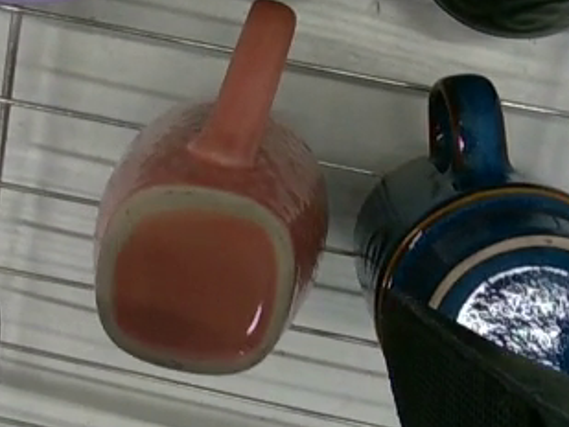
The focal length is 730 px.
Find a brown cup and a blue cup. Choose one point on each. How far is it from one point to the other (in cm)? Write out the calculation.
Brown cup: at (210, 230), depth ~ 15.5 cm
Blue cup: at (510, 256), depth ~ 15.8 cm
Difference across the image ~ 6.6 cm
Depth difference = 15.8 - 15.5 = 0.3 cm
Straight-line distance = sqrt(difference across the image**2 + depth difference**2) = sqrt(6.6**2 + 0.3**2) = 6.6 cm
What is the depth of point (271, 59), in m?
0.177
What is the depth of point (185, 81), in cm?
26.3
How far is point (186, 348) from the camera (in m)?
0.160
